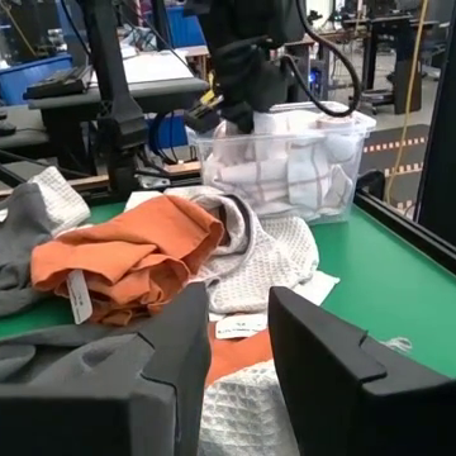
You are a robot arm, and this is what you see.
Question: How far does the rust orange towel @ column 138, row 253 sit to either side of the jaws? No need to be exact.
Answer: 8cm left

Question: What's the approach distance from the fingertips to the rust orange towel @ column 138, row 253? No need to be exact.
Answer: 29cm

